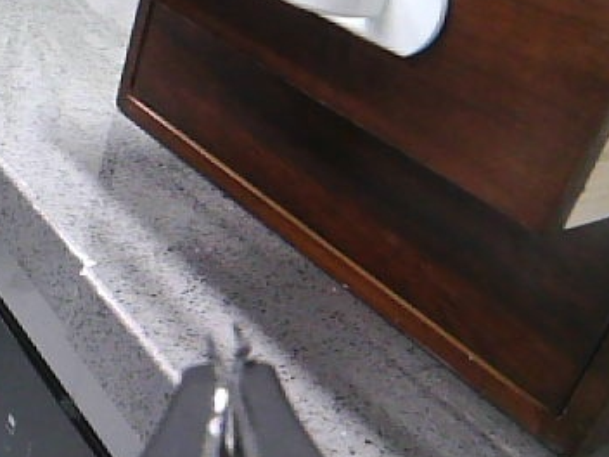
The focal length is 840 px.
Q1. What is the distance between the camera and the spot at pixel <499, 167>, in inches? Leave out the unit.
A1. 10.3

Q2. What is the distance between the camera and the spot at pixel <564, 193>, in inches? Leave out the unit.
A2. 9.7

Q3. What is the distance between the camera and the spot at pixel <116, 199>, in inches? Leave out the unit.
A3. 17.1

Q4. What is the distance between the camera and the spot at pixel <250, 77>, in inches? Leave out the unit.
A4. 17.9

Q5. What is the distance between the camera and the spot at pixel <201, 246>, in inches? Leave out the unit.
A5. 16.5

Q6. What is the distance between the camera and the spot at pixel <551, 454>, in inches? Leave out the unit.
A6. 14.1

